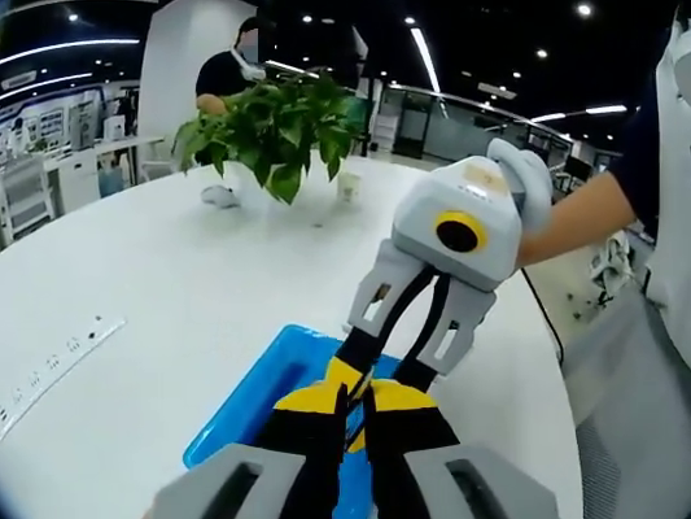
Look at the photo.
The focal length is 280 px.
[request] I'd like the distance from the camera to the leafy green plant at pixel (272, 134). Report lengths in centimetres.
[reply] 44.8 cm
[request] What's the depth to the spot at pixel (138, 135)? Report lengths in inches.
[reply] 95.7 in
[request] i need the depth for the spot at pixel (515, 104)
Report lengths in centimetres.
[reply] 439.5 cm
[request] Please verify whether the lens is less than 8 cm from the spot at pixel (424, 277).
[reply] No
